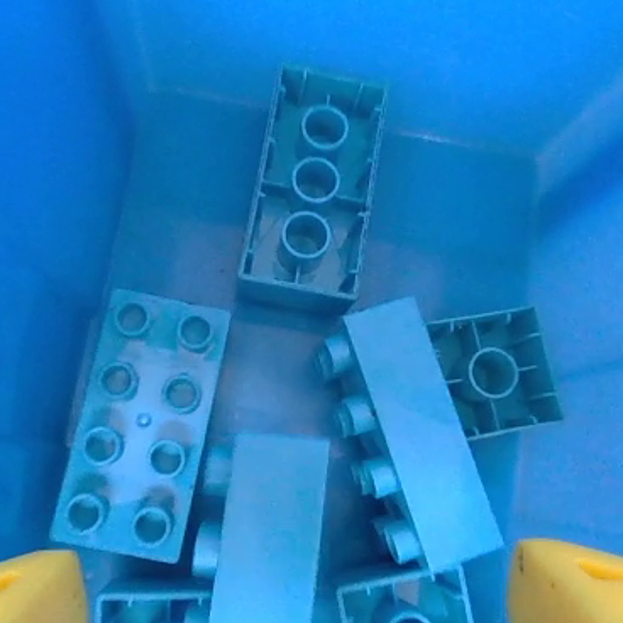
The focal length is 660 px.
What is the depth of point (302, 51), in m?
0.17
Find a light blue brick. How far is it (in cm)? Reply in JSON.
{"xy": [408, 620], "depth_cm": 15.8}
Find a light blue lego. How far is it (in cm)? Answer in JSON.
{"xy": [419, 469], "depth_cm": 15.5}
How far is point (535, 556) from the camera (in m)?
0.09
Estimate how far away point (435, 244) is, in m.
0.20
